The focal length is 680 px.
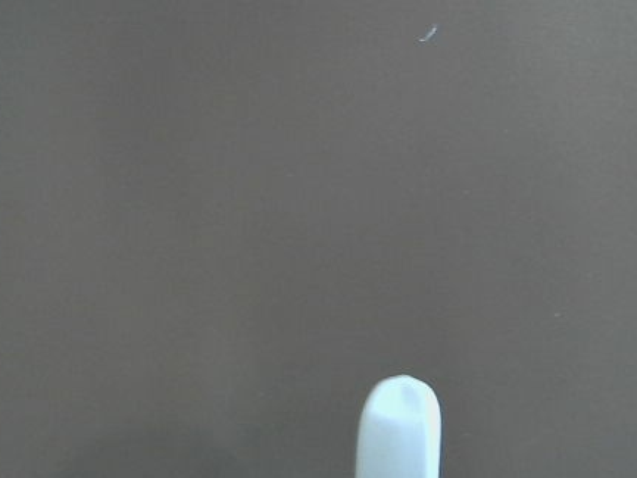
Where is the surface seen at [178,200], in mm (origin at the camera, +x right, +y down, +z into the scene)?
(-71, -20, 347)

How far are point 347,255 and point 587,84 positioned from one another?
13.6cm

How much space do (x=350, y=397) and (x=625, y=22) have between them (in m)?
0.21

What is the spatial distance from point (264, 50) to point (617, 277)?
0.661 feet

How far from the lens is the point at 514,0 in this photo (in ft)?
1.05

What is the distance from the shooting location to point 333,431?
0.31 metres

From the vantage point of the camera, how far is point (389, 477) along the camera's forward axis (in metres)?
0.14

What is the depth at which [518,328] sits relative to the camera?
0.987ft

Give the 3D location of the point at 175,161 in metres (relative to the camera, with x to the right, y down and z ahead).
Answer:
(-0.073, -0.040, 0.350)

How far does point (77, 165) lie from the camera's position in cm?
36.4

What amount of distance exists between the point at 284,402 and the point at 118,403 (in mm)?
85

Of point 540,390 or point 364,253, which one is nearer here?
point 540,390

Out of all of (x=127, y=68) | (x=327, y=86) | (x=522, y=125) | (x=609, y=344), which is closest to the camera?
(x=609, y=344)

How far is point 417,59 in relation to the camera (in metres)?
0.33

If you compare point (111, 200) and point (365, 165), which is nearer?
point (365, 165)

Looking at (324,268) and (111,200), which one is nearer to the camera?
(324,268)

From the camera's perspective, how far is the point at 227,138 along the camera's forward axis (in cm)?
34.5

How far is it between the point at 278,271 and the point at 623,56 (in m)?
0.19

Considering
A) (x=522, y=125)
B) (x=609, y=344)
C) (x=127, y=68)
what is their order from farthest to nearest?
1. (x=127, y=68)
2. (x=522, y=125)
3. (x=609, y=344)

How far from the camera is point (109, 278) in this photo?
0.35m

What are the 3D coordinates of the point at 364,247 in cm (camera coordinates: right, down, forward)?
(2.2, 0.4, 32.2)

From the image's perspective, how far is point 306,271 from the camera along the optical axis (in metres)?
0.33

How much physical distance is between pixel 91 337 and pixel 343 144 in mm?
160
